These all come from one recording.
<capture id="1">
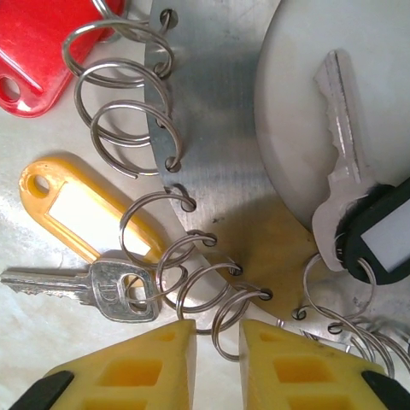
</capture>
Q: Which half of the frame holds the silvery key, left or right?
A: left
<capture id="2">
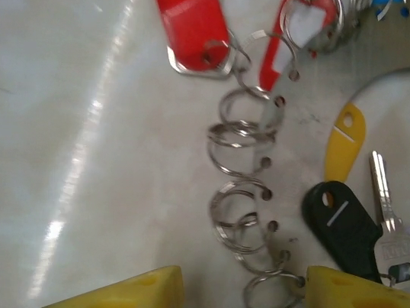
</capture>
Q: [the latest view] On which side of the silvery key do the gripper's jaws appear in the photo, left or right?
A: left
